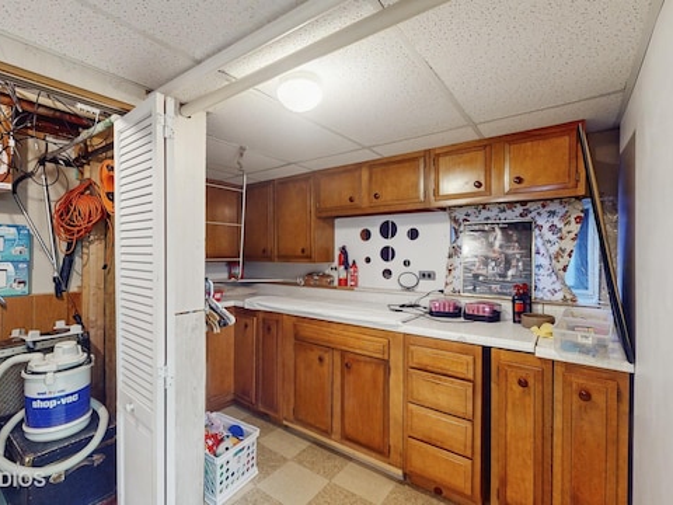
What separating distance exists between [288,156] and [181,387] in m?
1.76

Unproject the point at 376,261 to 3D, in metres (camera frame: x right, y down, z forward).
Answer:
(0.31, 0.08, 2.87)

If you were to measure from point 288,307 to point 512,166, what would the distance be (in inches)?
69.0

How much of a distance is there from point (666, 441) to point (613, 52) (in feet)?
4.12

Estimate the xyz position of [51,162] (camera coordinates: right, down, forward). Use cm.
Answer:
(-187, -59, 191)

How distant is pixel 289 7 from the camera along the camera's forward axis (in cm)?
97

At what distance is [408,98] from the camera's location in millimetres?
1608

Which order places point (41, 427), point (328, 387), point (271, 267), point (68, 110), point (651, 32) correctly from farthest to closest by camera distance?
point (271, 267) > point (328, 387) > point (68, 110) > point (41, 427) > point (651, 32)

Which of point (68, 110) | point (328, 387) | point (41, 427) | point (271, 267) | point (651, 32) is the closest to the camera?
point (651, 32)

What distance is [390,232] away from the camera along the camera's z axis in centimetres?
281

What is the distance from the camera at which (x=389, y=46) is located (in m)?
1.19

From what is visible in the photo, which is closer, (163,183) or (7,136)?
(163,183)

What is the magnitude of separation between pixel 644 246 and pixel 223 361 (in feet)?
9.04

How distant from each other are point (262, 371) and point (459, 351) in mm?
1583

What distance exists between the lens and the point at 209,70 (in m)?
1.13

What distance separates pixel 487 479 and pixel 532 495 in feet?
0.67

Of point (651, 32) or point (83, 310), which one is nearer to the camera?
point (651, 32)

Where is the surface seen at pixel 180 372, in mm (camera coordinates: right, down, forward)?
(-664, 504, 1301)

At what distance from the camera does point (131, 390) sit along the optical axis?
133cm

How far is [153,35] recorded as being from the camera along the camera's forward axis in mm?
1038

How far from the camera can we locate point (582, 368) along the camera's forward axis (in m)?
1.63

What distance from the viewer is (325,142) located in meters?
2.18

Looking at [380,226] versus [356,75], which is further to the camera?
[380,226]
